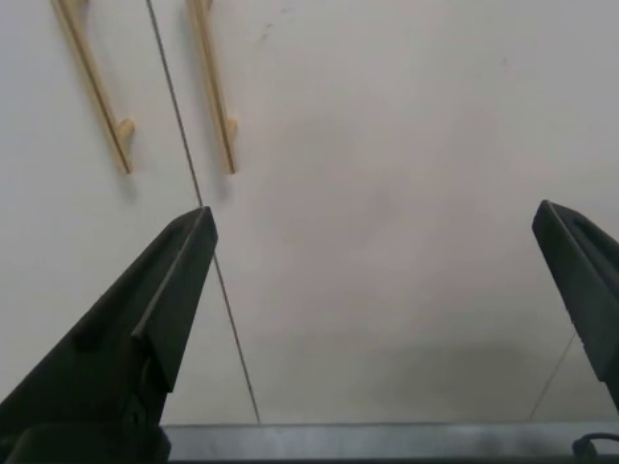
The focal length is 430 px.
**Find the distance between the spot at pixel <533, 349> and the camera.
Options: 77.3 cm | 49.1 cm**
49.1 cm

**How far is the spot at pixel <451, 29> from where the picture was taken?
Options: 42.2 cm | 26.9 cm**
26.9 cm

**Tell which is farther away: the spot at pixel <537, 329> or the spot at pixel <533, 183>.
Options: the spot at pixel <533, 183> | the spot at pixel <537, 329>**
the spot at pixel <537, 329>

**Compute the norm of the vector from the spot at pixel <533, 183> to the spot at pixel <451, 29>.
Options: 22.7 cm | 14.7 cm**
14.7 cm

**Tell me the distance between the camera and the spot at pixel <37, 204>.
Options: 38.0 cm | 79.8 cm**
38.0 cm

**What's the range from the camera to the spot at pixel <118, 225>?
Options: 24.6 cm | 39.2 cm**
39.2 cm

